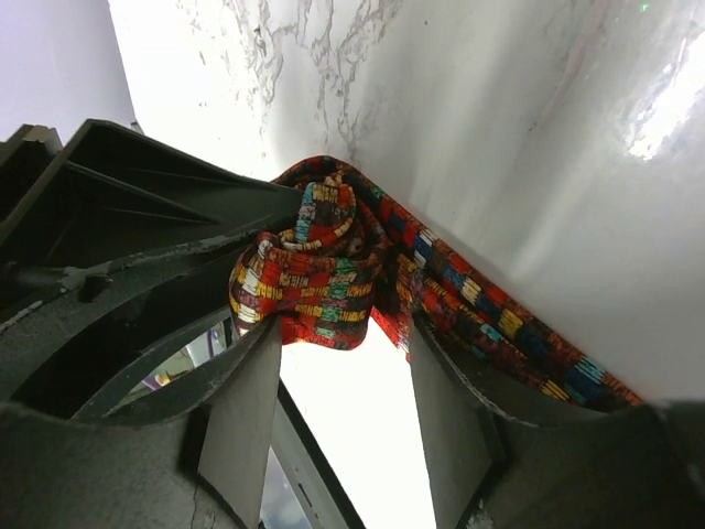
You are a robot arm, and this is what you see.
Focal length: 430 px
Query: Does point (701,278) sit beyond the 100 mm mark from the camera?
Result: no
Query: Does point (491,309) sit beyond the 50 mm mark from the camera?
Result: yes
Query: Does point (703,316) sit beyond the 200 mm mark from the camera?
Result: no
Query: Does point (270,132) sit beyond the 160 mm mark from the camera?
Result: yes
